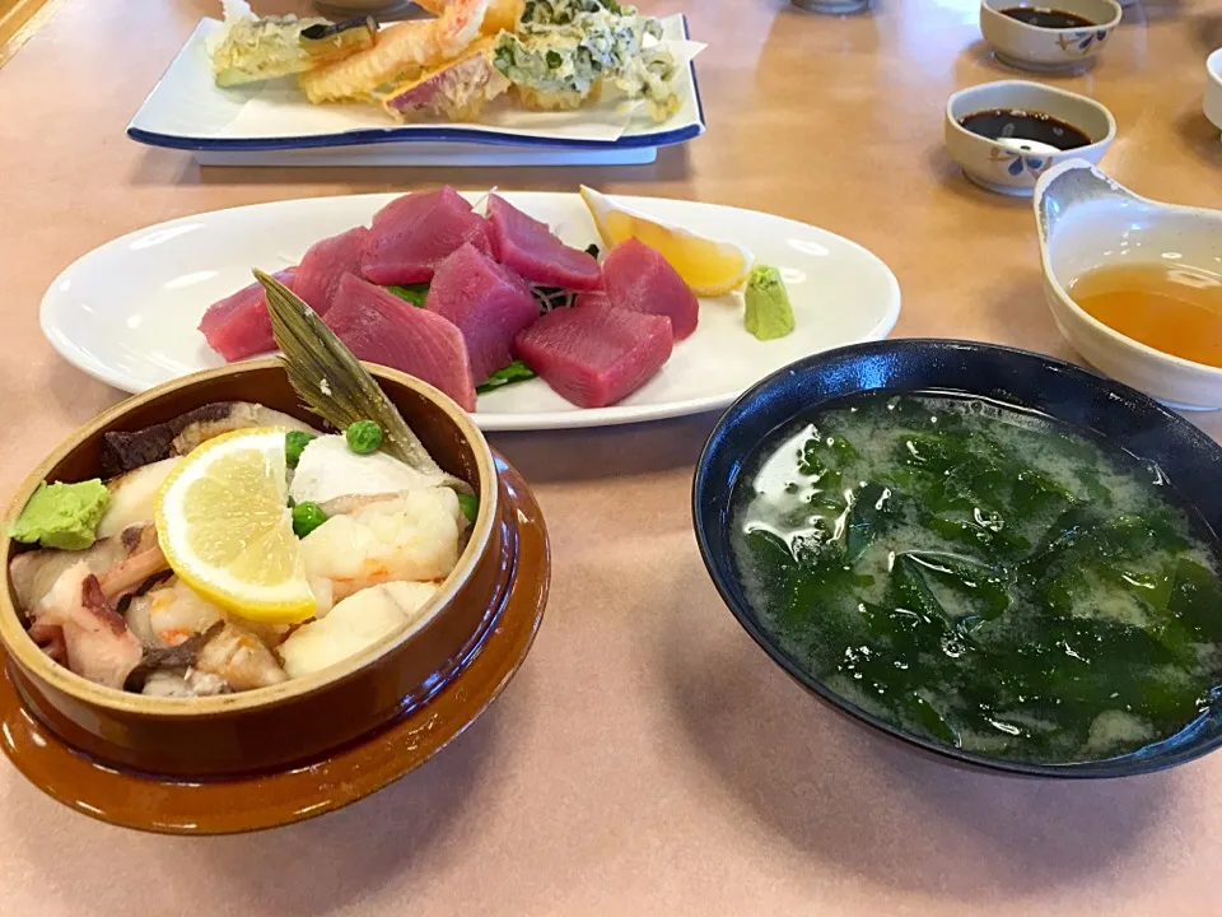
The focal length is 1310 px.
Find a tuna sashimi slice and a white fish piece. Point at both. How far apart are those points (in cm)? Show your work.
Tuna sashimi slice: pixel (596, 352), depth ~ 45.4 cm
White fish piece: pixel (387, 543), depth ~ 34.8 cm
Offset across the image ~ 8.0 cm
Depth offset = 45.4 - 34.8 = 10.6 cm
Straight-line distance = sqrt(offset across the image**2 + depth offset**2) = sqrt(8.0**2 + 10.6**2) = 13.3 cm
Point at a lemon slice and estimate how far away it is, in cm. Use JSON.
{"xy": [237, 526], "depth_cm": 34.3}
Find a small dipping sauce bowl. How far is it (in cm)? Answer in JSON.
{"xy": [1022, 133], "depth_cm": 60.9}
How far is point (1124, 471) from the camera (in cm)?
38.9
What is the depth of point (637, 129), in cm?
61.3
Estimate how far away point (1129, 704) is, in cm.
33.7
